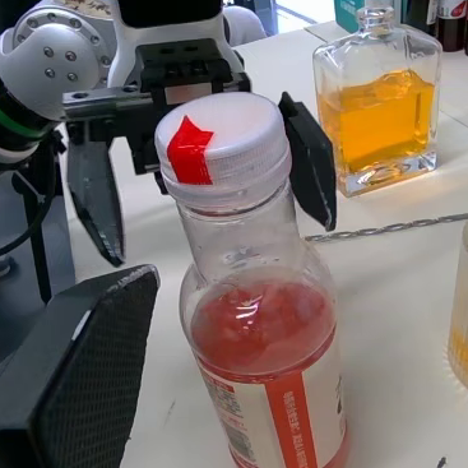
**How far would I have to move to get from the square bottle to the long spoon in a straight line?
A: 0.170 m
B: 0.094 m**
B

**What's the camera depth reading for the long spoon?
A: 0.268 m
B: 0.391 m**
B

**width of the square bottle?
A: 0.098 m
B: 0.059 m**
A

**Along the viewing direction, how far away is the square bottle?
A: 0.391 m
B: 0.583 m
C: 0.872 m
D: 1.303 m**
A

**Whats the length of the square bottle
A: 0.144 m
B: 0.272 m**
A

